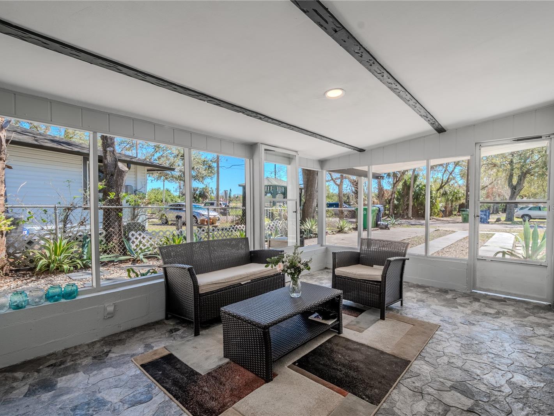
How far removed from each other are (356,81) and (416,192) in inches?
126

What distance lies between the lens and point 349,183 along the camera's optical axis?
6042 mm

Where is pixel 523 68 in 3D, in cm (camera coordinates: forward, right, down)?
(256, 232, -131)

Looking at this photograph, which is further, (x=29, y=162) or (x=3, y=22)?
(x=29, y=162)

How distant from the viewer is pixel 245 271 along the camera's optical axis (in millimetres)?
3455

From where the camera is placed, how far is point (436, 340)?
2.71m

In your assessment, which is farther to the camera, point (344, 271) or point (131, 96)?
point (344, 271)

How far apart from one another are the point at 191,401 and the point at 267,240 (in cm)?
324

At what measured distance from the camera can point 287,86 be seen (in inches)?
102

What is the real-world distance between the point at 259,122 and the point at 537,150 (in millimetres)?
3986

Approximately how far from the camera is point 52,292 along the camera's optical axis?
2543 millimetres

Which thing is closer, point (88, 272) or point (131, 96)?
point (131, 96)

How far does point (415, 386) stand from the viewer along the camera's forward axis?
2.02m

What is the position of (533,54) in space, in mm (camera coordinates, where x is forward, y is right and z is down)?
(2315, 2186, -1309)

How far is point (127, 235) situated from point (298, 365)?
432 cm

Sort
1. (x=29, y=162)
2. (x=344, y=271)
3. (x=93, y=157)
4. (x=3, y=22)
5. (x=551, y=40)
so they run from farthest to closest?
(x=29, y=162)
(x=344, y=271)
(x=93, y=157)
(x=551, y=40)
(x=3, y=22)

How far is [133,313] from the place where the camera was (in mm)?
3017

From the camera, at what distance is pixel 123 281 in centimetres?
308

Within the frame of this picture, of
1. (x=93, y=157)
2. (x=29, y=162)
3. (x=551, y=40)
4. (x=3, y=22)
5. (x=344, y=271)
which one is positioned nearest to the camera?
(x=3, y=22)

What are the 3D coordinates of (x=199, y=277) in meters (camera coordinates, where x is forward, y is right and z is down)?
(3.21, -0.92, 0.83)

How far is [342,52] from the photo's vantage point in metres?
2.09

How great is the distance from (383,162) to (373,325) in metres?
3.25

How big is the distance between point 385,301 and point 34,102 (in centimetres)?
423
